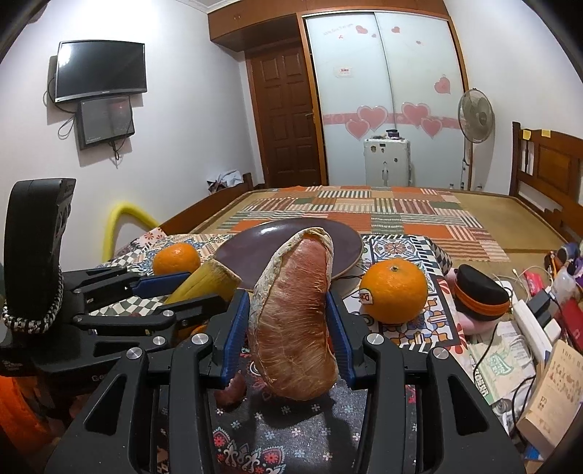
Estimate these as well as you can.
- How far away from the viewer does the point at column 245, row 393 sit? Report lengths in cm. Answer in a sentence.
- The camera is 13 cm from the point at column 245, row 393.
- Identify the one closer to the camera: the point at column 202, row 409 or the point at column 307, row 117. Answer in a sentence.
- The point at column 202, row 409 sits closer.
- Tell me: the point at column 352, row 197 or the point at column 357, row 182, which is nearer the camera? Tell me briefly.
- the point at column 352, row 197
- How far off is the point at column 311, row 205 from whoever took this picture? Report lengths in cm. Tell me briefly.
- Looks like 107 cm.
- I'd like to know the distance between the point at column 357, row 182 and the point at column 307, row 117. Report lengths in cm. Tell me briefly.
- About 108 cm.
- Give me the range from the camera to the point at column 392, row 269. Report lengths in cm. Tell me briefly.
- Roughly 17 cm from the viewpoint.
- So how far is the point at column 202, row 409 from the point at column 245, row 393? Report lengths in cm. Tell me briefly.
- Around 10 cm, point to point.
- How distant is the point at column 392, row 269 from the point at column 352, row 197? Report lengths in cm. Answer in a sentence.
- It's about 101 cm.
